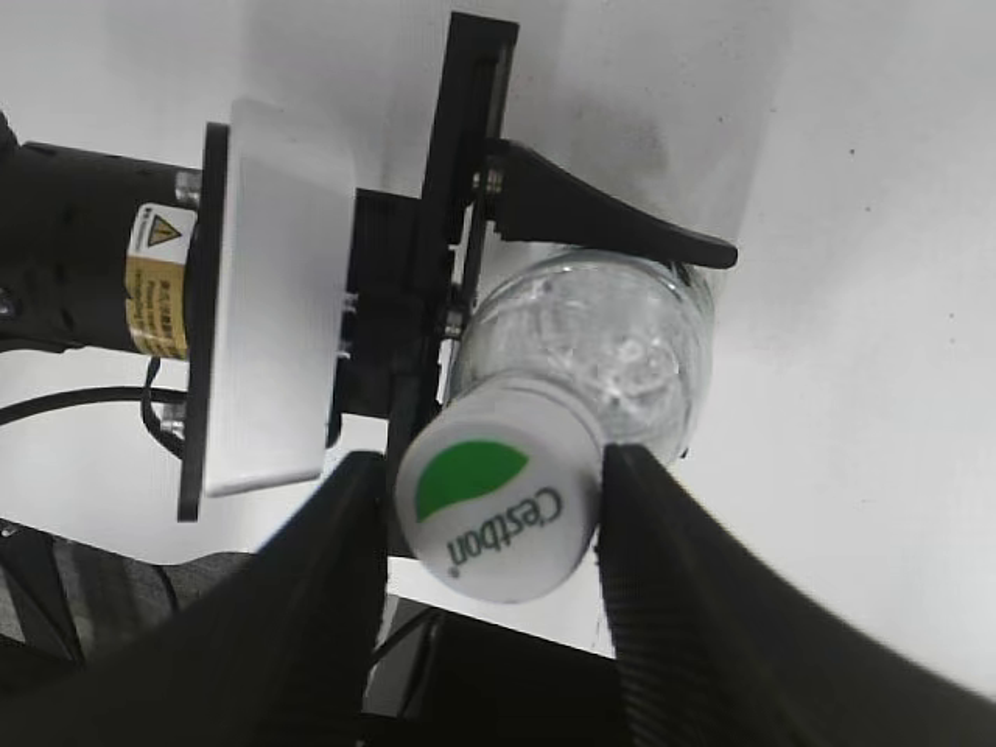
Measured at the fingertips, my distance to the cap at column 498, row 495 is 0.002 meters.
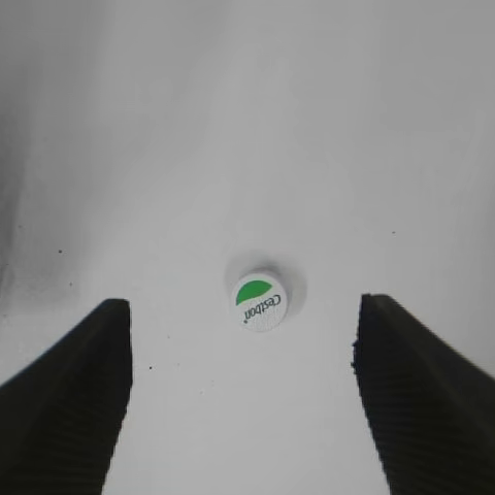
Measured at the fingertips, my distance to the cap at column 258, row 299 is 0.155 meters.
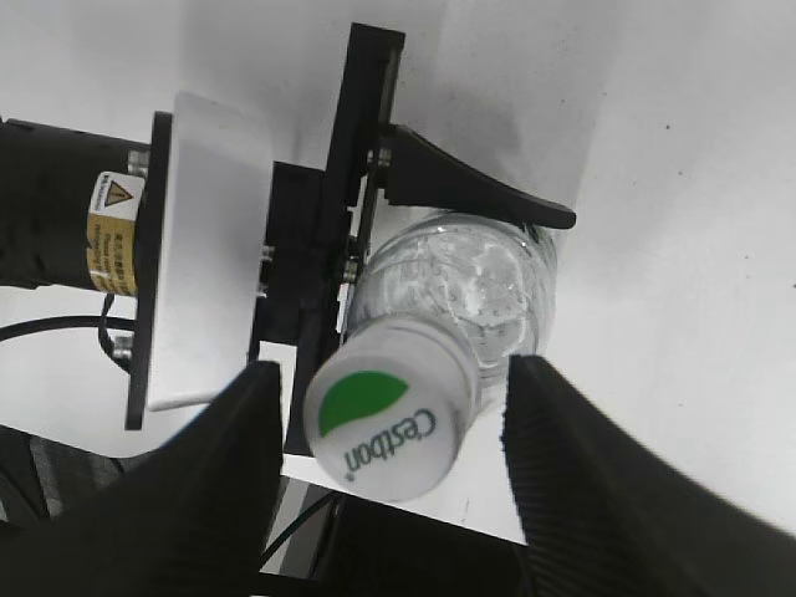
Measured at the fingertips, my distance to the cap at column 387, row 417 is 0.005 meters.
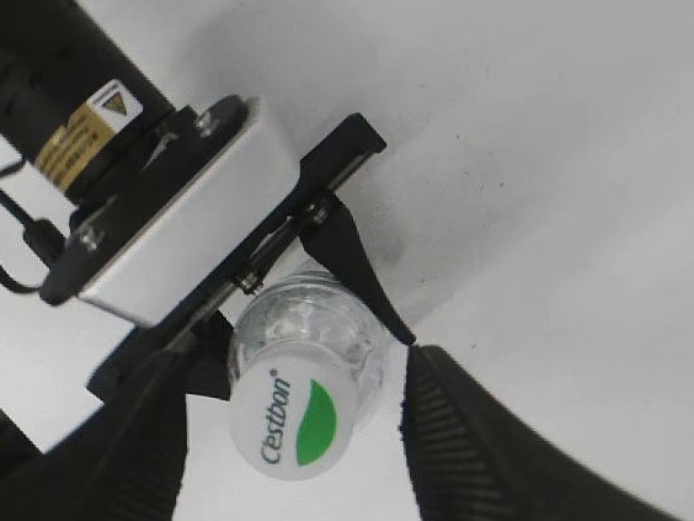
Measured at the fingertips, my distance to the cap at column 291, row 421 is 0.044 meters.
